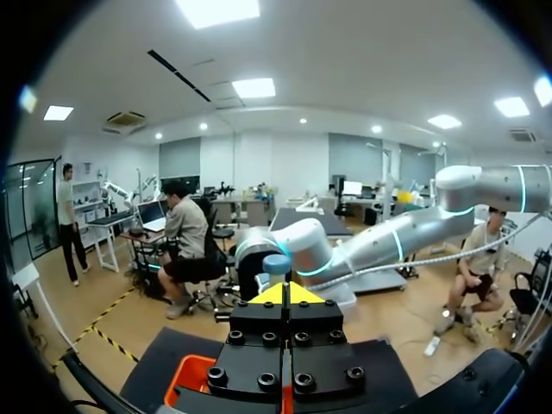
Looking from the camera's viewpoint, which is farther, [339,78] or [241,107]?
[241,107]

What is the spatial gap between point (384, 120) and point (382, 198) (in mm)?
2254

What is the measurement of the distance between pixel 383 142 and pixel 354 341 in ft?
17.584

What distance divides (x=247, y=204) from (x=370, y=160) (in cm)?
375.6

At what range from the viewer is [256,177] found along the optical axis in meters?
4.726

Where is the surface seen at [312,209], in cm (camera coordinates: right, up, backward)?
(37.4, 8.7, -241.6)

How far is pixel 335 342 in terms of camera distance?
0.069m

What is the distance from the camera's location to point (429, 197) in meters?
4.072

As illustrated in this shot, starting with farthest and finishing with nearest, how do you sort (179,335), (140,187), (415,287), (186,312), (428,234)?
(140,187), (415,287), (186,312), (179,335), (428,234)

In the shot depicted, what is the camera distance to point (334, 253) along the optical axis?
396mm

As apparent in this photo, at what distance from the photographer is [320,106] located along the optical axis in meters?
2.978

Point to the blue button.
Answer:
[276,263]

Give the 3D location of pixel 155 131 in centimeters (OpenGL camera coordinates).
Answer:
(-309.5, 202.6, -324.5)

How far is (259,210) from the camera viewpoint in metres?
3.469

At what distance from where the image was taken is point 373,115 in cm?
300.6

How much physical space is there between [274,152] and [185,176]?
2800 mm

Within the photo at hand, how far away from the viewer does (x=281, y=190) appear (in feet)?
16.036

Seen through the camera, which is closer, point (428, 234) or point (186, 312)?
point (428, 234)
